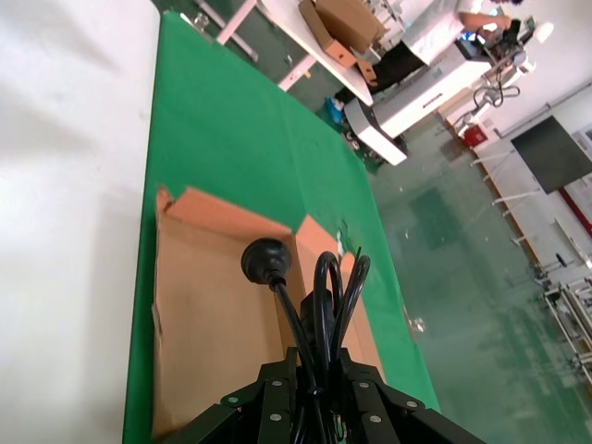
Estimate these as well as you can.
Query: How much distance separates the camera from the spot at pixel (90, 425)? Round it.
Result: ~28 cm
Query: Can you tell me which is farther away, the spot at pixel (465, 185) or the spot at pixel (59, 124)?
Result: the spot at pixel (465, 185)
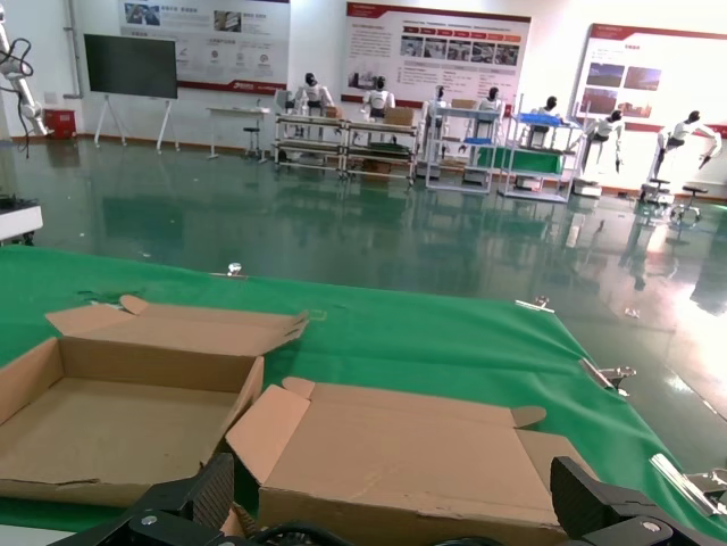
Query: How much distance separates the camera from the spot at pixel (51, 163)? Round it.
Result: ~501 cm
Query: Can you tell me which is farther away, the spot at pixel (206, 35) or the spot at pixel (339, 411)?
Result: the spot at pixel (206, 35)
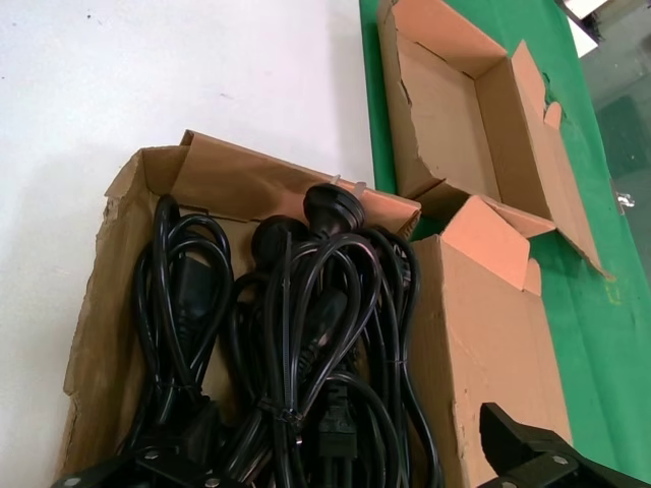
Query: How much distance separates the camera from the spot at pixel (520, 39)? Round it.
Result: ~70 cm
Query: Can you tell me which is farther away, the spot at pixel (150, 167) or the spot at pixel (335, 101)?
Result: the spot at pixel (335, 101)
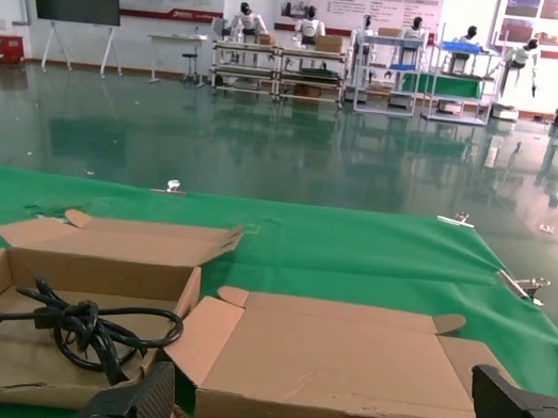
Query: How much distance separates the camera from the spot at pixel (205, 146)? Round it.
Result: ~384 cm
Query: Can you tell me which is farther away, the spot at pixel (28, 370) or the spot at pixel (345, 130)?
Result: the spot at pixel (345, 130)
